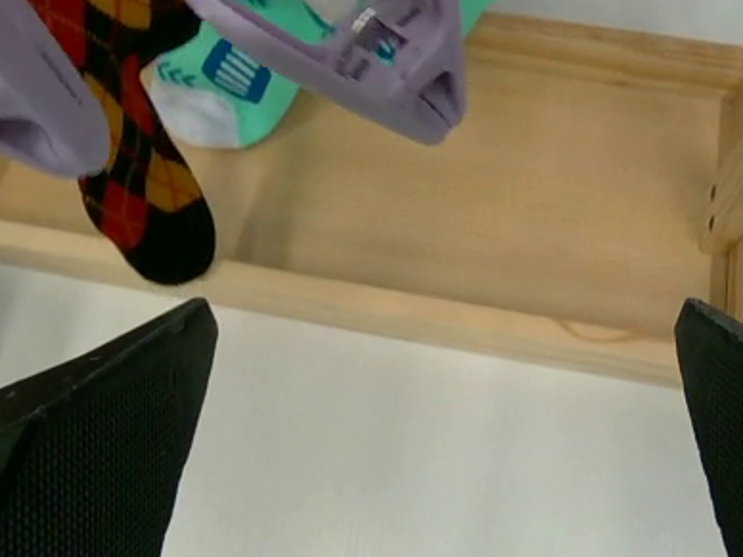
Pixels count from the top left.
The red sock near (108, 33) doesn't move. Which direction in the frame, up or down, does the shallow base tray near (539, 186) have to travel to reach it?
Options: down | up
up
With the wrist camera held in place, toward which side should the shallow base tray near (539, 186) be moved to centre it horizontally in the image?
Options: right | left
left
Answer right or left: where is the red sock near (108, 33) relative to the shallow base tray near (539, 186) in the photo?
Options: left | right
left
